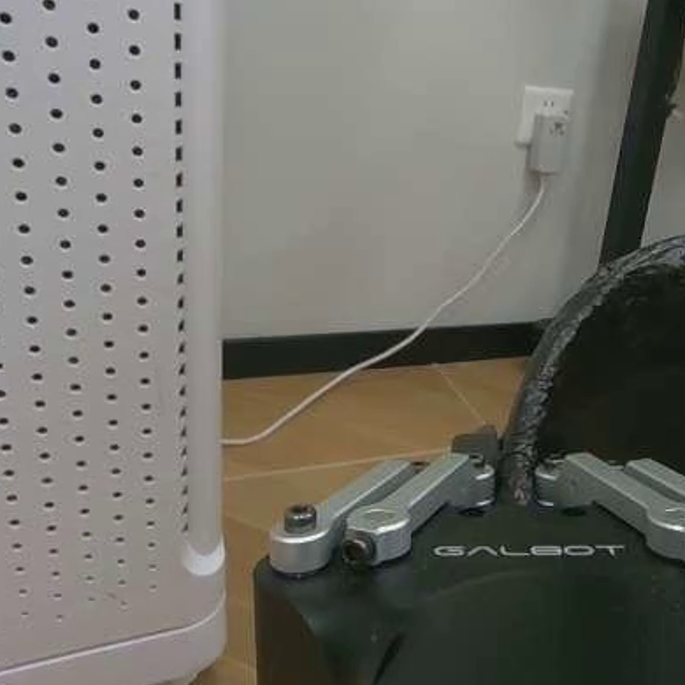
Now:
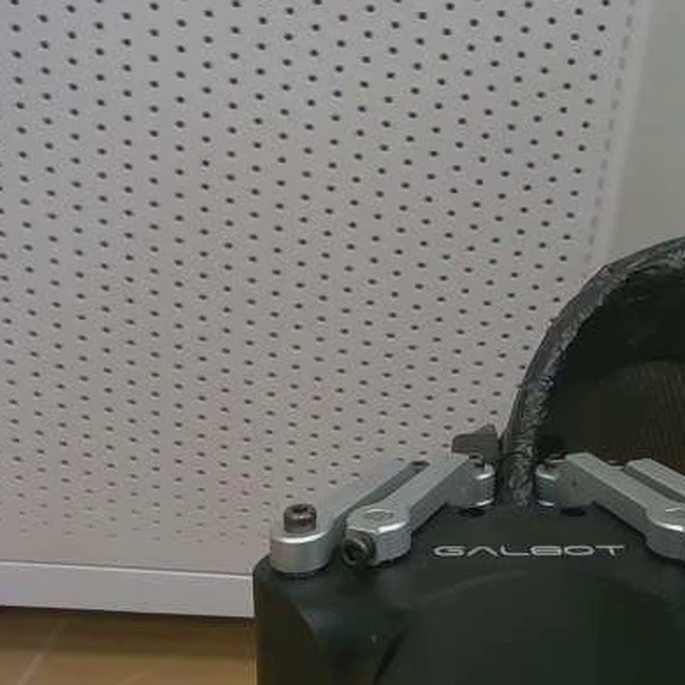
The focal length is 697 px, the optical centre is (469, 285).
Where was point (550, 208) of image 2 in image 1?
[102, 117]
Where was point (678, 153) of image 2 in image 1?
[360, 63]
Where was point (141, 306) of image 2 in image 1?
out of view
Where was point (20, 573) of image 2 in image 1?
out of view
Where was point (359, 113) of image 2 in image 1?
out of view
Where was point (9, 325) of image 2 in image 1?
out of view
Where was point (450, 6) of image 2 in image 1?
out of view
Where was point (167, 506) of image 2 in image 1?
out of view
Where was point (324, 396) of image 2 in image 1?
out of view
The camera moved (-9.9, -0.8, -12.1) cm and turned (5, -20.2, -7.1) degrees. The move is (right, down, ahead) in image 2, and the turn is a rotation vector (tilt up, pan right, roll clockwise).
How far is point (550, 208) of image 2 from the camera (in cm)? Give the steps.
In image 1: (102, 117)
Lens distortion: small
With the camera's turn undone = (102, 117) rotated by (-5, 20.2, 7.1) degrees = (396, 170)
Disparity in x = 396 - 550 = -154 px
Pixels from centre = 396 - 469 = -73 px
Depth = (focal length · move right - pixels from centre · move ahead) / disparity = (697 · (-9.9) - (-73) · (-12.1)) / (-154) = (-6900.3 - 883.3) / (-154) = -7783.6 / (-154) = 50.5 cm
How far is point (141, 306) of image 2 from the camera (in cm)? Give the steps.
In image 1: out of view, so can't triangulate
Depth ≈ 49.9 cm
